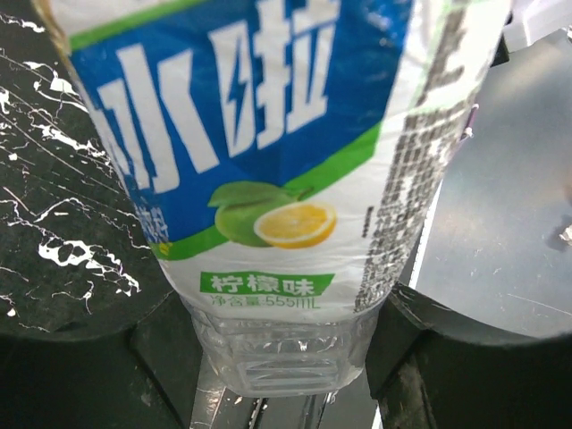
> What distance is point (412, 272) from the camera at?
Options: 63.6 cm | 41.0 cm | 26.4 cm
41.0 cm
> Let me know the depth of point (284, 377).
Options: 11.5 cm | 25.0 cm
11.5 cm
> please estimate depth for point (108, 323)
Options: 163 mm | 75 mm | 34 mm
75 mm
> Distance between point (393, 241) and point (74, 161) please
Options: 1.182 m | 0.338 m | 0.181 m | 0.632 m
0.338 m
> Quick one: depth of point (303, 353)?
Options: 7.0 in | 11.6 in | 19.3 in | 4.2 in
4.2 in
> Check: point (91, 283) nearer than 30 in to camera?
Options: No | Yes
Yes
